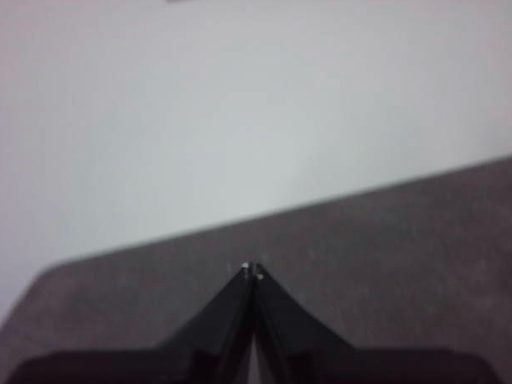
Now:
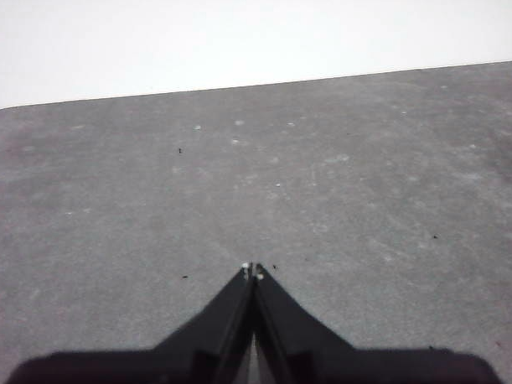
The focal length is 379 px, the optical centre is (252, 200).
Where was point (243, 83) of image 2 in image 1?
[263, 213]
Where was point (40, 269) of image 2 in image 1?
out of view
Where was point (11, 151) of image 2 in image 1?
[70, 316]
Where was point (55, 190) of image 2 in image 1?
hidden
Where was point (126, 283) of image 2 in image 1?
out of view
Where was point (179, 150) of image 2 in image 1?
hidden
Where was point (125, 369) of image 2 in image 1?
on the gripper
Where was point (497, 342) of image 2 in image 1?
out of view
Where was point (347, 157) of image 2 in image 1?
[367, 291]
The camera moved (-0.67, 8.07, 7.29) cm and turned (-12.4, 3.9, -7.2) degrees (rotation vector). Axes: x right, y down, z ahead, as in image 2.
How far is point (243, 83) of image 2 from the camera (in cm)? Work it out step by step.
Match in image 1: (263, 213)
Lens distortion: small
With the camera's turn undone = (263, 213) rotated by (12.4, -3.9, 7.2) degrees = (241, 130)
Shift in y = 130 - 83 = 47 px
Pixels from centre = 130 - 200 = -70 px
Depth = (focal length * move down - pixels from centre * move ahead) / shift = (379 * 8.07 - (-70) * 7.29) / 47 = (3058.53 - (-510.3)) / 47 = 3568.83 / 47 = 75.9 cm
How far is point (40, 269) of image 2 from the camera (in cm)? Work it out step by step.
Match in image 1: out of view, so can't triangulate
Depth by eye ~ 32.5 cm
